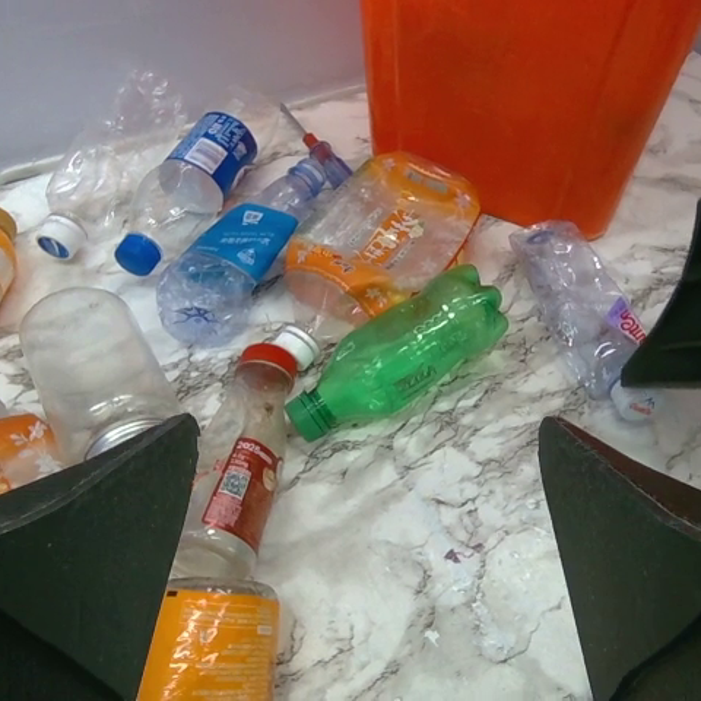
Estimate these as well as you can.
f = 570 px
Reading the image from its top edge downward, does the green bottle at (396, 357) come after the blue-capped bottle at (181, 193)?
yes
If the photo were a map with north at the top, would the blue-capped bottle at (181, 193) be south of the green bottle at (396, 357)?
no
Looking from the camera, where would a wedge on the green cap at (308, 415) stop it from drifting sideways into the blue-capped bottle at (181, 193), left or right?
left
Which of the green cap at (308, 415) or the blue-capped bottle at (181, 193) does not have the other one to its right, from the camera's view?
the green cap
